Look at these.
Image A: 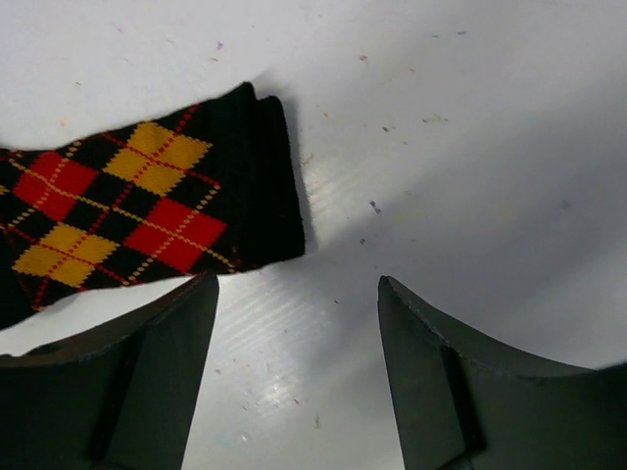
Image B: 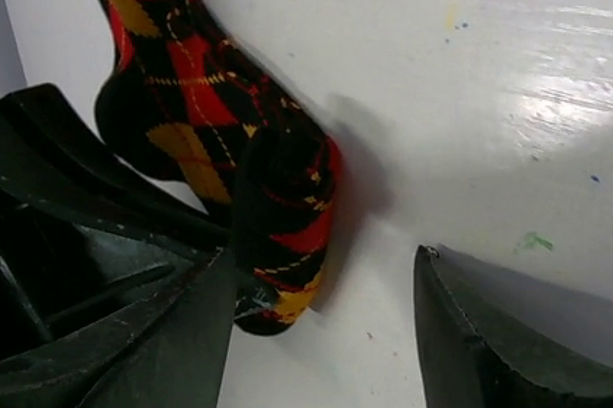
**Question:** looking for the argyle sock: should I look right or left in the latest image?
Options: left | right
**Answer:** left

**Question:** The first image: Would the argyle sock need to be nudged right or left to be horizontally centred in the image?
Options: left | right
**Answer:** right

